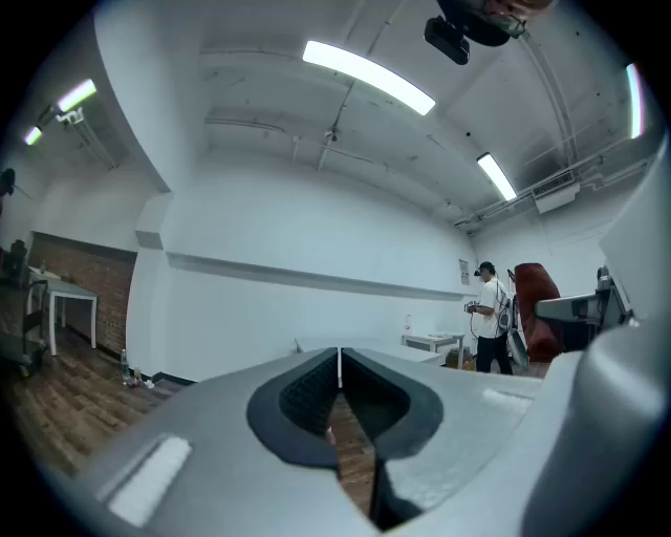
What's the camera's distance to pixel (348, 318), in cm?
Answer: 185.7 centimeters
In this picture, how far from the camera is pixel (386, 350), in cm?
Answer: 124.6 centimeters
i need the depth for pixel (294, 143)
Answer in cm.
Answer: 167.9 centimeters
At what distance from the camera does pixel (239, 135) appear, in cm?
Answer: 148.0 centimeters
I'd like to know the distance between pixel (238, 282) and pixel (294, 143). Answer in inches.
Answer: 72.3 inches
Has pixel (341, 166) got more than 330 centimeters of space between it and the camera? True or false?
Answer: False
